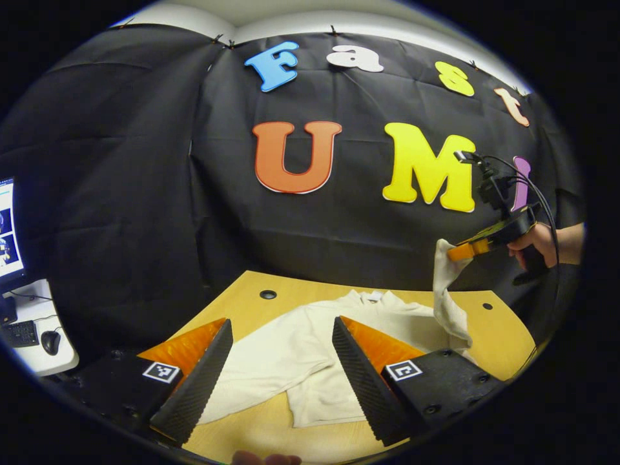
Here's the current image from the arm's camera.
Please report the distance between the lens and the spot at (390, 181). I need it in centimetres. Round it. roughly 57 centimetres
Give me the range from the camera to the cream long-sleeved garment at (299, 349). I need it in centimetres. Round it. roughly 34 centimetres
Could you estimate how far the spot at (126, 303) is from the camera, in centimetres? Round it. roughly 49 centimetres
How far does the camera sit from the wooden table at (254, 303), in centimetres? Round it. roughly 51 centimetres
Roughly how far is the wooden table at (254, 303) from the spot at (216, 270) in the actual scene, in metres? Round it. roughly 0.34 metres
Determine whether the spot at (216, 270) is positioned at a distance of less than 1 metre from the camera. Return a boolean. true
